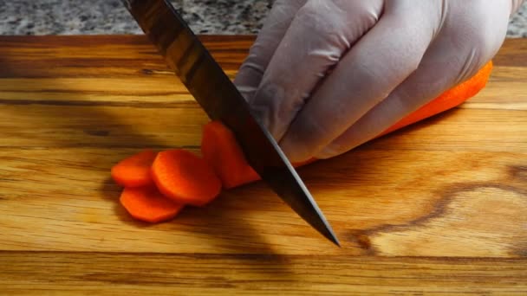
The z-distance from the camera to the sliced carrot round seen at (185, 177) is 38.9 centimetres.
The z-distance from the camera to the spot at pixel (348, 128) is 40.6 centimetres.
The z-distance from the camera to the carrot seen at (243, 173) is 39.4 centimetres.
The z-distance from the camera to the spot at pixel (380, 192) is 40.1 centimetres.
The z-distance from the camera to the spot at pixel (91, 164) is 41.4 centimetres.
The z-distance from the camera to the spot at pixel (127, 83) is 46.7 centimetres.
